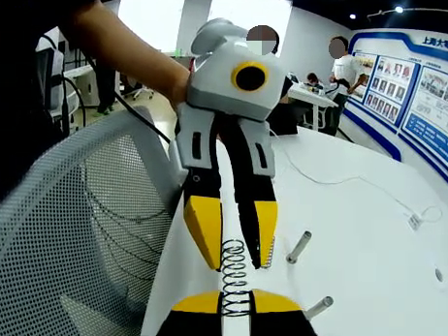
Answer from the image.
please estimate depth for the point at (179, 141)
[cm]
14.8 cm
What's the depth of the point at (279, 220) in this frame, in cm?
32.7 cm
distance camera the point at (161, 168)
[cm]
32.9 cm
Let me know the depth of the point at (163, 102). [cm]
346.0 cm
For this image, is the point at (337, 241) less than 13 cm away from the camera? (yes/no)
No
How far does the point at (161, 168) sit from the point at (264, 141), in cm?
20.7 cm
